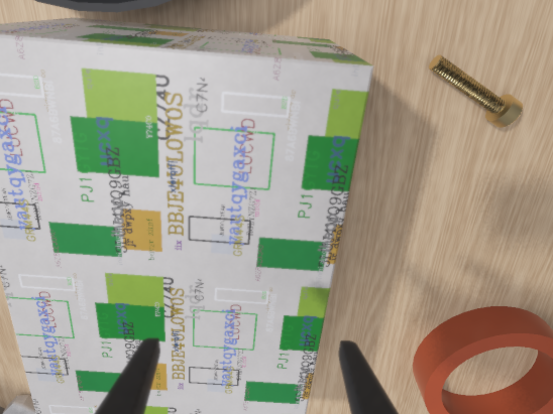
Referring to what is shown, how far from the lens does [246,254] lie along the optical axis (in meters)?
0.140

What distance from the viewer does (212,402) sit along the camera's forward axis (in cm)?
17.6

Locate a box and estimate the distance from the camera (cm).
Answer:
(162, 211), 13.1 cm

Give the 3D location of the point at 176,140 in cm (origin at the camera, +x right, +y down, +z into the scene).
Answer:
(-3.1, -2.0, 12.0)

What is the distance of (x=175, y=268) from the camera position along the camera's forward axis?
142 mm

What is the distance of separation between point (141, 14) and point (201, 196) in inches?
4.34

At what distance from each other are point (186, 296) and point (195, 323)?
0.045 ft

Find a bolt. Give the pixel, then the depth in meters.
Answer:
(493, 105), 0.197 meters

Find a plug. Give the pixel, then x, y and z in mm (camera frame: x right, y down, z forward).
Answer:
(22, 413), at (-190, 155, 296)

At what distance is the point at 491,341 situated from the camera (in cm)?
25.3

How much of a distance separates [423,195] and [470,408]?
7.02 inches

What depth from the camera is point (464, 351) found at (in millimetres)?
256

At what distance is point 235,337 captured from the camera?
6.23 inches

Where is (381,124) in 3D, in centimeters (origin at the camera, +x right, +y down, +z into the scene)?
(5.5, -4.4, 21.2)

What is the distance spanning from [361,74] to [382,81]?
97 mm

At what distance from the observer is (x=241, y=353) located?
162mm

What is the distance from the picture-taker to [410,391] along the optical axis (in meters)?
0.309
